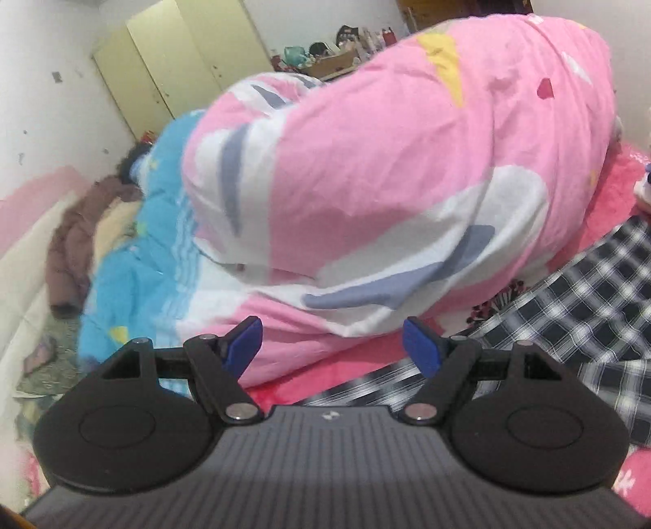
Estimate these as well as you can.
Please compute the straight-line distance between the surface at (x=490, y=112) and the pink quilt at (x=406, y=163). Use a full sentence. Measured point to point, the surface at (x=490, y=112) and the pink quilt at (x=406, y=163) are 5.4 in apart.
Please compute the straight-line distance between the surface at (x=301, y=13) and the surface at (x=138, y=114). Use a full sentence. Measured point to point, the surface at (x=301, y=13) and the surface at (x=138, y=114) are 51.5 in apart.
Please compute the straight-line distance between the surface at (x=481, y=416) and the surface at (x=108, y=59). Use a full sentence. Measured point to point, the surface at (x=481, y=416) and the surface at (x=108, y=59) are 92.1 in apart.
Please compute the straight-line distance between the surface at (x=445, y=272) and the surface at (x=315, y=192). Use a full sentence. Measured point to point, the surface at (x=445, y=272) and the surface at (x=315, y=192) are 6.3 in apart.
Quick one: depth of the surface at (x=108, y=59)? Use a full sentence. In camera coordinates, the surface at (x=108, y=59) has a depth of 51.2 in.
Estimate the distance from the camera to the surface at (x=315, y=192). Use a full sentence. The surface at (x=315, y=192) lies at roughly 11.9 in from the camera.
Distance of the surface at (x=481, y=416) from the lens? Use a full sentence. The surface at (x=481, y=416) appears at a camera distance of 2.0 in.
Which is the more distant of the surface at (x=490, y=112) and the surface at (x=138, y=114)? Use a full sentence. For the surface at (x=490, y=112) versus the surface at (x=138, y=114), the deeper object is the surface at (x=138, y=114).
